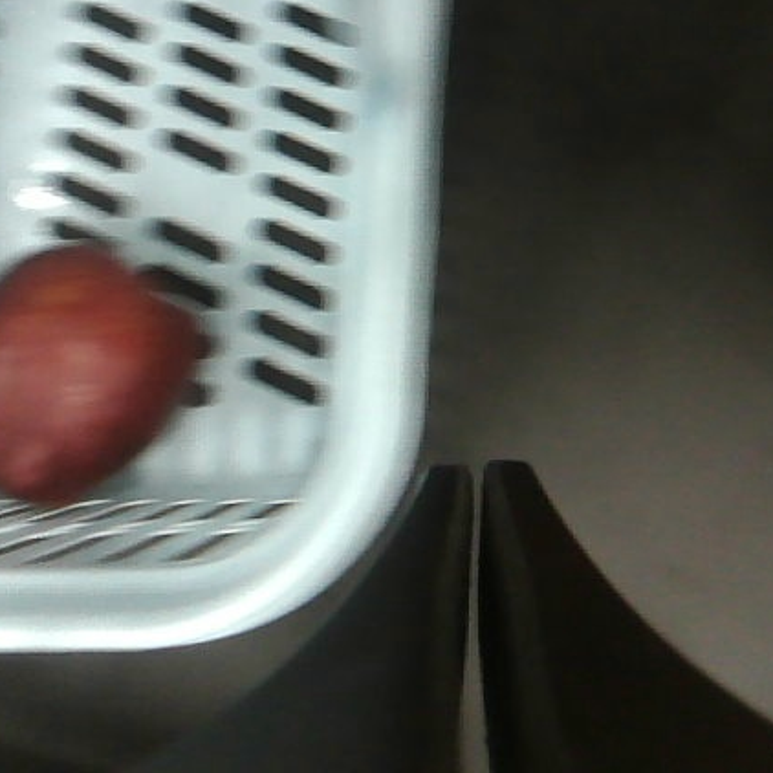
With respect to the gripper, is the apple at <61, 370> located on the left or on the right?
left
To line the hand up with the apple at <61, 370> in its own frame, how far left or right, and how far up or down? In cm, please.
left by 12.9 cm; down by 4.8 cm
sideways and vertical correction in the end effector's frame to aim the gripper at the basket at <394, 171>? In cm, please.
left by 2.1 cm; up by 2.3 cm
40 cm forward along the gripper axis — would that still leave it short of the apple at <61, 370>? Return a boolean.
false
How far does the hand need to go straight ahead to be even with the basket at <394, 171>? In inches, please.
4.6 in
